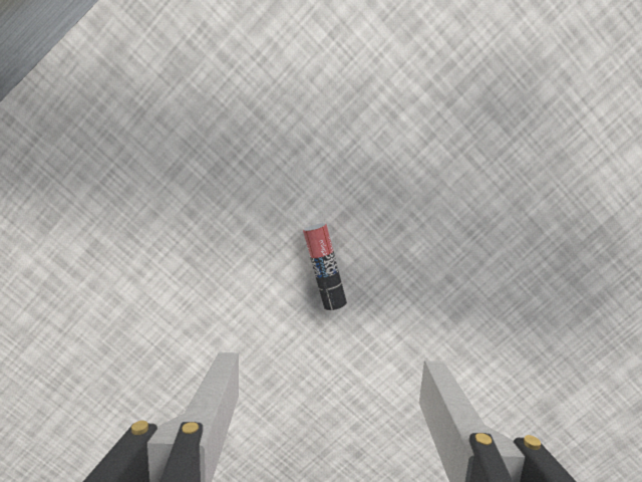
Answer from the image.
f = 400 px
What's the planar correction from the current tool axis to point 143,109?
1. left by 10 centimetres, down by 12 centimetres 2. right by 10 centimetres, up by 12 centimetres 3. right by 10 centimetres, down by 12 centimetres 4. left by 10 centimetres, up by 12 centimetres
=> 4
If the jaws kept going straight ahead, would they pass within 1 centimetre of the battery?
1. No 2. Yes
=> 1
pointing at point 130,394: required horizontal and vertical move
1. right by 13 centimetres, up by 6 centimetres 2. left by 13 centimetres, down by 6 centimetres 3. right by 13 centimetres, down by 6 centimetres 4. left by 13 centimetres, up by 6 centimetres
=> 2
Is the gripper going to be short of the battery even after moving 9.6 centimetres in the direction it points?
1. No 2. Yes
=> 1
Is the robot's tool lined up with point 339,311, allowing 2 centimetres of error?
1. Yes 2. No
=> 1
